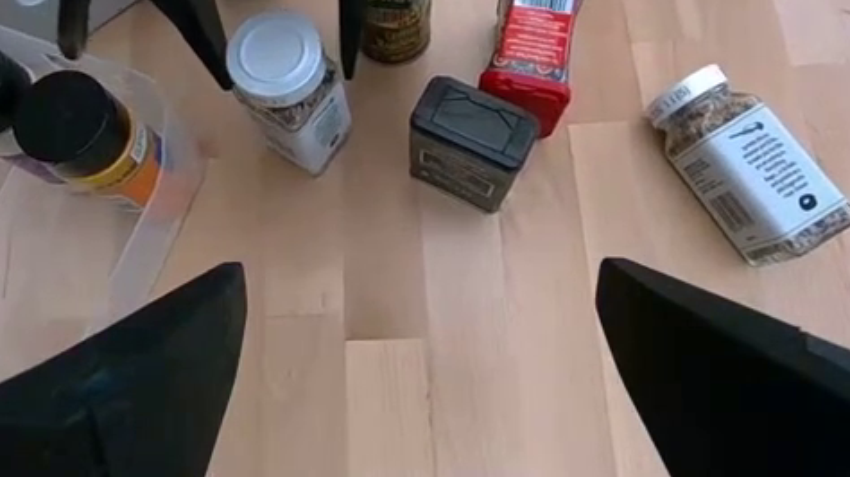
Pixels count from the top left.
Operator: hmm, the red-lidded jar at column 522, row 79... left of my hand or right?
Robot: From what I can see, right.
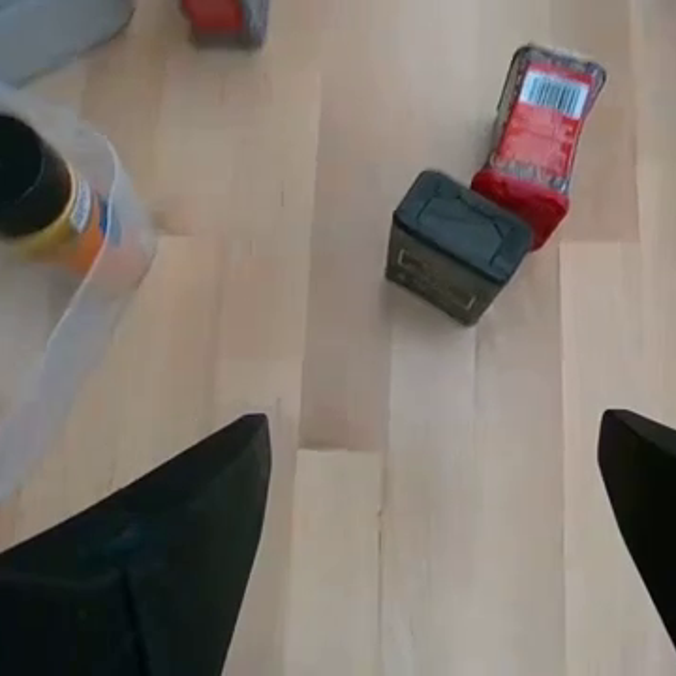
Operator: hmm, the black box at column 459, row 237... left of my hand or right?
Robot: From what I can see, right.
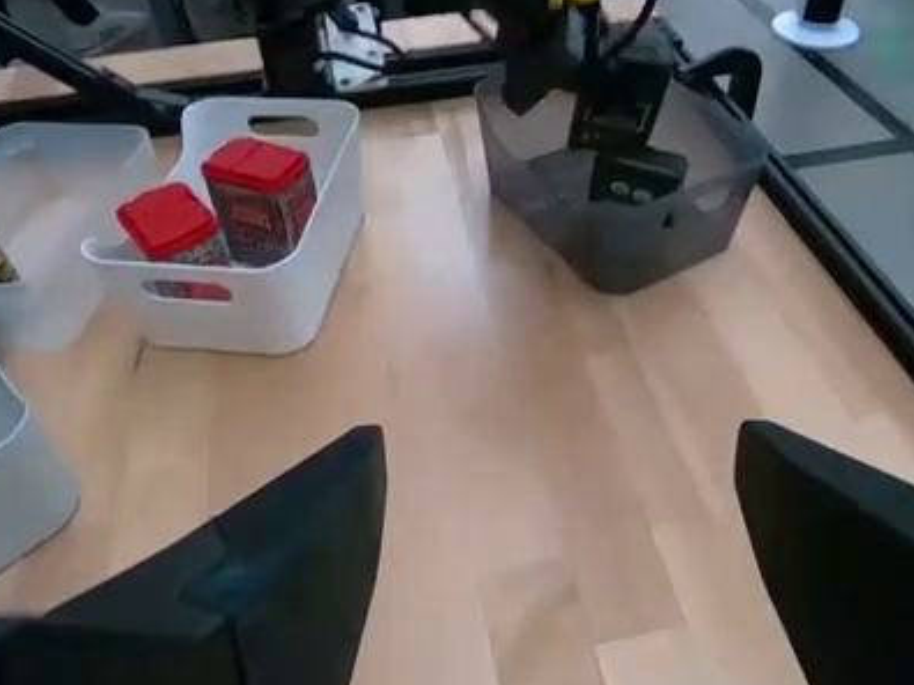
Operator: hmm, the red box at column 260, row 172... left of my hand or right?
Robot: From what I can see, left.
